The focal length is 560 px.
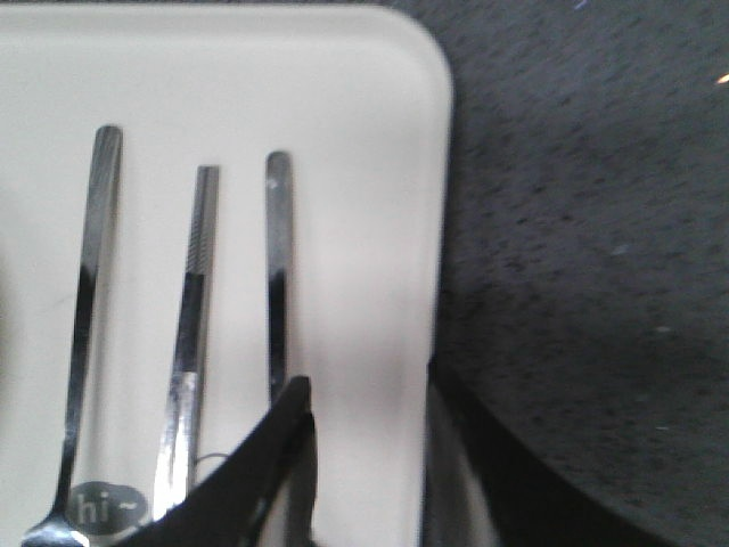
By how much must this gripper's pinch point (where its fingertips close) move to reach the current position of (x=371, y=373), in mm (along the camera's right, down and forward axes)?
(1, 8, 84)

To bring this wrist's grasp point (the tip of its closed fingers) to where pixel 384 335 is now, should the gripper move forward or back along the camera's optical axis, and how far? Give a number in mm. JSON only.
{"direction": "forward", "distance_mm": 85}

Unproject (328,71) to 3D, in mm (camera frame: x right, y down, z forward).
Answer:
(-12, -72, 213)

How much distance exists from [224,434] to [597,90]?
0.607 ft

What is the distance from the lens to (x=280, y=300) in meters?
0.205

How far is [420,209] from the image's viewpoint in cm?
20.3

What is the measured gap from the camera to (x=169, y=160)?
0.706 ft

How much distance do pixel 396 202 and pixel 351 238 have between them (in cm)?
2.2

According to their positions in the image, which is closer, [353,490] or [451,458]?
[451,458]

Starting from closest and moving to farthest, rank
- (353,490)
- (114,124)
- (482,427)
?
1. (482,427)
2. (353,490)
3. (114,124)

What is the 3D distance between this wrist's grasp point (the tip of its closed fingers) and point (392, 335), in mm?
86

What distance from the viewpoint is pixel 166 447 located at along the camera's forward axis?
203 millimetres

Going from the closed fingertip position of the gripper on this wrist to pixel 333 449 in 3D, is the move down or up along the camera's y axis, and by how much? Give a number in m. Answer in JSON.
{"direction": "down", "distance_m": 0.035}

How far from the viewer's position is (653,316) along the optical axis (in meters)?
0.198

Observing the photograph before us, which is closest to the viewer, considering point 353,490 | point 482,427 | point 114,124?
point 482,427

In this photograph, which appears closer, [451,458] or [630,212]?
[451,458]

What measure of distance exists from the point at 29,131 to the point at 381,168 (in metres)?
0.138

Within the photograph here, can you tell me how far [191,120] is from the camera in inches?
8.50

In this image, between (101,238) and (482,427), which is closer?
(482,427)

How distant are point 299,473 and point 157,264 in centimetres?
14.4

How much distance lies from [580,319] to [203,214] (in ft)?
0.467

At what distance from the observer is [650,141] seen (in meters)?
0.205

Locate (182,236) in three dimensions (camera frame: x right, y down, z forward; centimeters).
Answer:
(-6.7, -0.9, 21.1)

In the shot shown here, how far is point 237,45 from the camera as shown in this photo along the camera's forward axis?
21.5cm

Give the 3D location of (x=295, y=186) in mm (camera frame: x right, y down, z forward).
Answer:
(-25, -28, 211)

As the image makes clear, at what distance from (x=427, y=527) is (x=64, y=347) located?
146mm

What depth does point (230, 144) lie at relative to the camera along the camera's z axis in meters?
0.214
